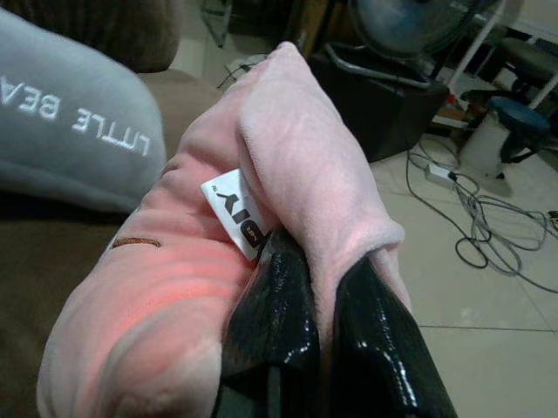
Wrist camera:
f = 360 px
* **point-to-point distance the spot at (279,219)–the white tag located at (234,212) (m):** 0.019
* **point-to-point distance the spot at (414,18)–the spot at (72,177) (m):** 1.216
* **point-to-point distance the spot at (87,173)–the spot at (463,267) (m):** 1.182
